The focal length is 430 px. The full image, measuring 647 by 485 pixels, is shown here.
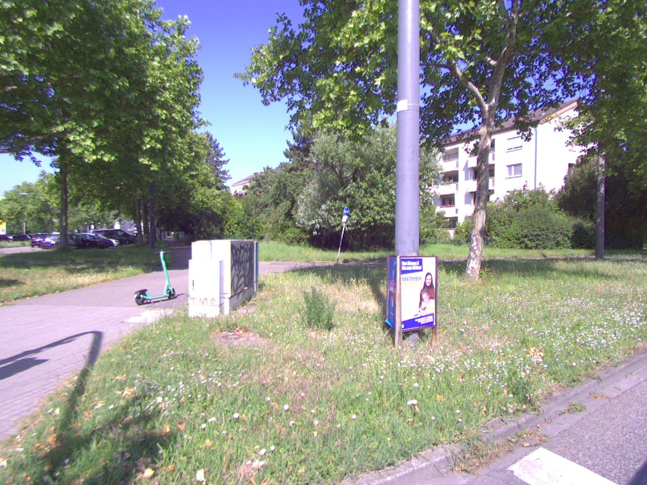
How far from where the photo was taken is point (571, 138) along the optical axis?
60.7 feet

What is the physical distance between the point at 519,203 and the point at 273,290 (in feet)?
115

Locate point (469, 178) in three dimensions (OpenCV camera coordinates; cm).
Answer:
(1759, -743, 5251)

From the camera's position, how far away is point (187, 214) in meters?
44.4

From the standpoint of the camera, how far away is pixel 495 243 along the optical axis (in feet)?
114

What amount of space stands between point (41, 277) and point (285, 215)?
868 inches

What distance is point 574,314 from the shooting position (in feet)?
24.9

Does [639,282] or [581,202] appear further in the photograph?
[581,202]

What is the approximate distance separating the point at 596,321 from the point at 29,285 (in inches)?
526

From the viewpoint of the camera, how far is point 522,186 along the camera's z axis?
4533 centimetres

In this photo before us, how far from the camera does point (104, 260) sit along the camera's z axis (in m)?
21.6

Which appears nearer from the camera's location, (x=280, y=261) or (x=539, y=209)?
(x=280, y=261)

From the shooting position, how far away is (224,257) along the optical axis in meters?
8.53

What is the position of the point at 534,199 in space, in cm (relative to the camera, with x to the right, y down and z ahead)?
(1915, -373, 3964)

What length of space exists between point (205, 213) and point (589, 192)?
120ft

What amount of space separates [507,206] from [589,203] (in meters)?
9.05

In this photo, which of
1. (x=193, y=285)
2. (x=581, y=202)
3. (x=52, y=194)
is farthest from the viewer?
(x=581, y=202)

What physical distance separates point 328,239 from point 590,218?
23.5 m

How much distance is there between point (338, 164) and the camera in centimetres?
2788

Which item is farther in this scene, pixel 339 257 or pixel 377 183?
pixel 377 183

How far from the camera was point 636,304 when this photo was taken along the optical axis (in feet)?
27.7

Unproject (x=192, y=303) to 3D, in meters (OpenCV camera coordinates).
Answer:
(-2.49, 1.12, 8.20)

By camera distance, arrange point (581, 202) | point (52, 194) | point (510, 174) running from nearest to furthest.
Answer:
point (52, 194), point (581, 202), point (510, 174)
